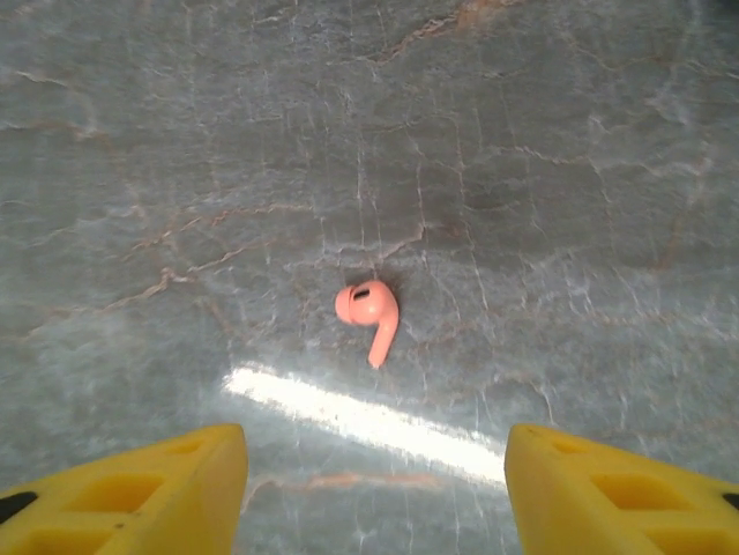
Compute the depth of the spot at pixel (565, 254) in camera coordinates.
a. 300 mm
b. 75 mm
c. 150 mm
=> c. 150 mm
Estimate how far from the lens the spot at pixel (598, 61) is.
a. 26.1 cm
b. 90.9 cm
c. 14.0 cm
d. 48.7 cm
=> c. 14.0 cm
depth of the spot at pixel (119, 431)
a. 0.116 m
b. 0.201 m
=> b. 0.201 m
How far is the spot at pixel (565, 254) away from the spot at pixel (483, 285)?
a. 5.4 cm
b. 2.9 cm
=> b. 2.9 cm
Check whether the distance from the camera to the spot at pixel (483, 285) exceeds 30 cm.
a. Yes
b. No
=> b. No
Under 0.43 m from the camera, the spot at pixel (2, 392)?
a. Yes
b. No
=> a. Yes
